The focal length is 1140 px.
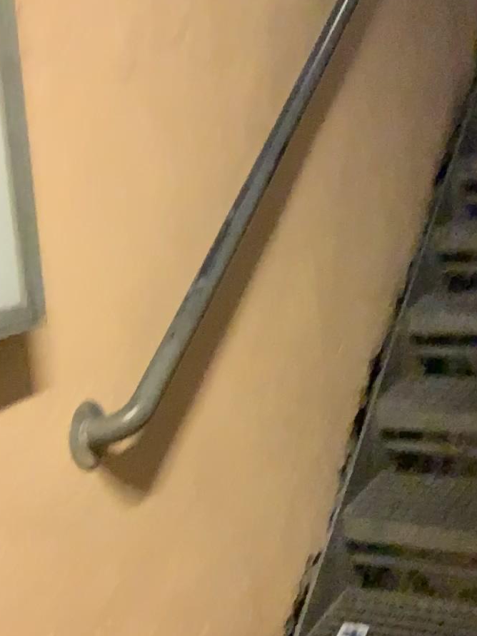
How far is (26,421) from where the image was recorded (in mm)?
1508

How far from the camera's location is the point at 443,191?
3.20 meters

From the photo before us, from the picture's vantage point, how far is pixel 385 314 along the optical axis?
280 cm

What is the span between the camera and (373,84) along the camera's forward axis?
2.74m

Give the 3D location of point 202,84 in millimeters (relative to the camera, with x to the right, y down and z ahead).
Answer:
(-62, -406, 1974)

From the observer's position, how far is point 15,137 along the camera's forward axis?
54.0 inches

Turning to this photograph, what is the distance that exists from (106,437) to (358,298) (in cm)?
111

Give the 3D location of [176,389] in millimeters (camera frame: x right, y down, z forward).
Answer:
(-102, 117, 1852)

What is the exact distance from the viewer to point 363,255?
2663 mm

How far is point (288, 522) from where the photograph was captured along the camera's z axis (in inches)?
90.4

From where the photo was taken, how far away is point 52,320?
1556mm

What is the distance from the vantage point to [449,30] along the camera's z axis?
11.2 feet

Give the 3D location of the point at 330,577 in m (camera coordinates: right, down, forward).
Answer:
(0.19, 0.53, 2.33)
